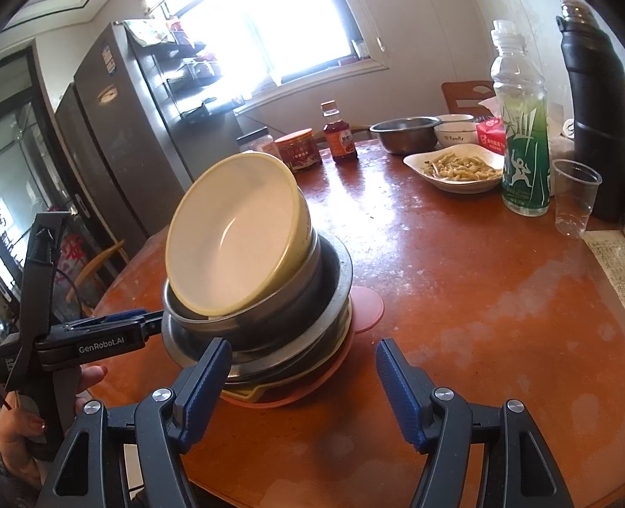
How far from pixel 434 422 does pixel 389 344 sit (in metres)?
0.05

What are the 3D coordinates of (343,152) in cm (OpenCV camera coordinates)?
(7.3, -23.8, 57.2)

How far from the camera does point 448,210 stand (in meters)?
0.30

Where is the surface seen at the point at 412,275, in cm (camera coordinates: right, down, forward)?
(9.3, 1.9, 23.1)

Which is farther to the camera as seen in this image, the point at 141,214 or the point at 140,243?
the point at 140,243

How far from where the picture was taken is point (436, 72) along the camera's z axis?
99.8cm

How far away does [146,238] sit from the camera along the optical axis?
1.31 m

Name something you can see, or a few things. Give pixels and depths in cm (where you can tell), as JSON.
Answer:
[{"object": "black flask", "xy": [597, 120]}, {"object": "green-labelled bottle", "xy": [521, 124]}, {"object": "plastic cup", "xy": [574, 196]}, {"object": "pink plate", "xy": [367, 310], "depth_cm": 18.1}, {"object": "yellow dish", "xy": [243, 394], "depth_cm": 13.8}, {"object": "yellow bowl", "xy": [234, 247], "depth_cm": 18.4}]

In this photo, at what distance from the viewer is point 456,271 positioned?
0.21 m

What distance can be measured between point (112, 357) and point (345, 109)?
1.45m

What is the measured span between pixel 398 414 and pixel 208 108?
49.07 inches

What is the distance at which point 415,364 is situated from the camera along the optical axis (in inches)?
6.25

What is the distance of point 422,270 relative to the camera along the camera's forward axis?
0.23 metres

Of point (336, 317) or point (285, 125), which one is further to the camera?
point (285, 125)

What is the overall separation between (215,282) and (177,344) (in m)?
0.05

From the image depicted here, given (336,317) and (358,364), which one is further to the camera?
(358,364)

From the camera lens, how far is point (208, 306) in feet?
0.49

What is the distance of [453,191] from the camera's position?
12.46 inches
